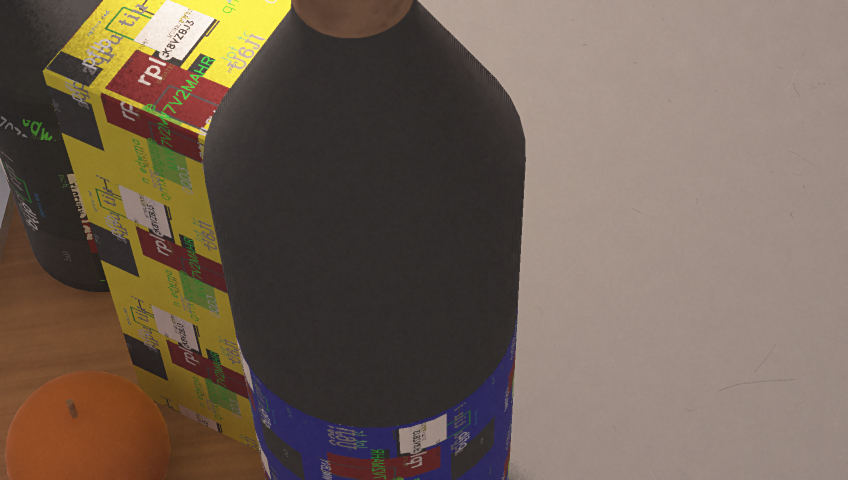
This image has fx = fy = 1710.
Of point <359, 264> and point <202, 206>, nearest the camera position is point <359, 264>.
As far as I can tell, point <167, 307> is 24.1 inches from the camera.
The distance from the camera to point <301, 62> is 16.5 inches.
